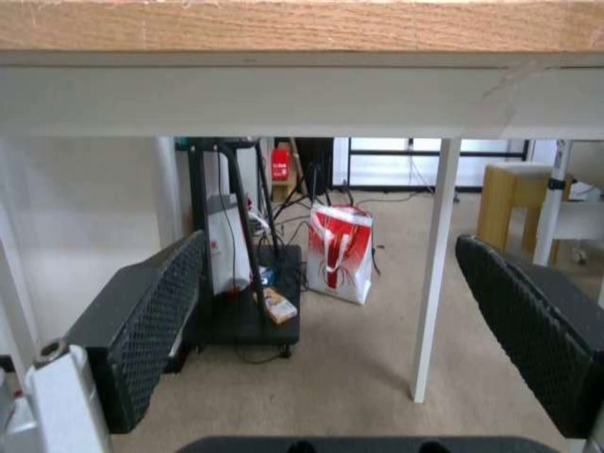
Weighing pixel [397, 364] against pixel [274, 421] for camera distance, the nearer is pixel [274, 421].
Weighing pixel [173, 127] against pixel [118, 195] for camera distance, the nearer is pixel [173, 127].
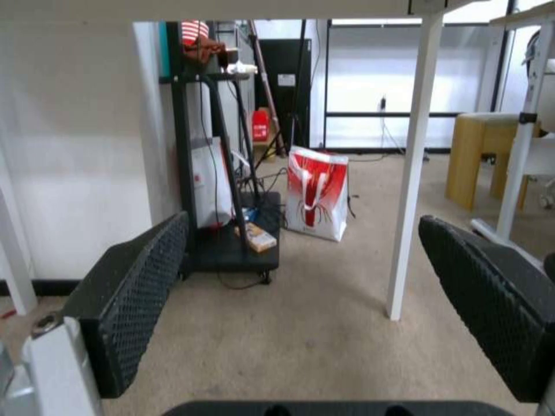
Weighing pixel [307, 189] against pixel [90, 133] for camera distance, the nearer is pixel [90, 133].
Weighing pixel [280, 62] against pixel [54, 361] for camera distance, the nearer is pixel [54, 361].
